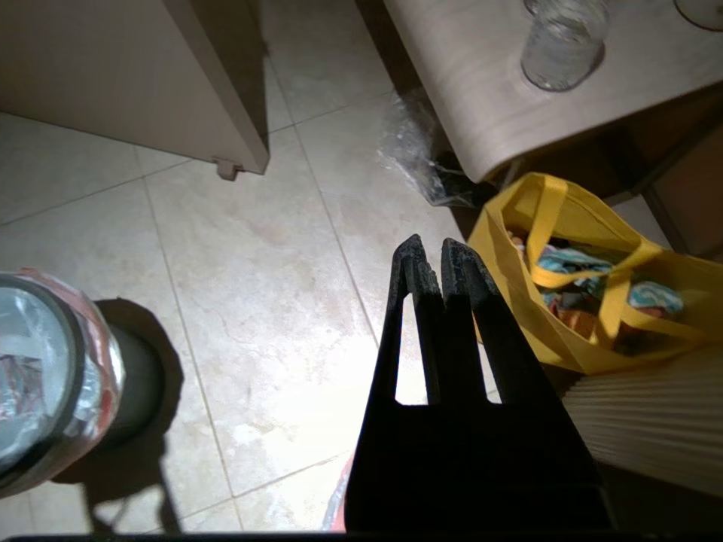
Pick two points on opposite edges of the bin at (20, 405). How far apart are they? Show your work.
Physical size ≈ 25.4 cm
Edges: (17, 273), (22, 491)
Size in the image = √((22 − 17)² + (491 − 273)²) = 218 px
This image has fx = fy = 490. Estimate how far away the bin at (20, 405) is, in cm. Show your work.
Depth = focal length × physical size / size in the image = 490 × 25.4 / 218 = 57.1 cm
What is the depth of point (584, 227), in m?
0.585
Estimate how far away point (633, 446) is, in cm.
48.7
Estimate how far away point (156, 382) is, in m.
0.801
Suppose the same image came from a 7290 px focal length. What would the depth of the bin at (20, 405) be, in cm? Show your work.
Depth = focal length × physical size / size in the image = 7290 × 25.4 / 218 = 849.4 cm
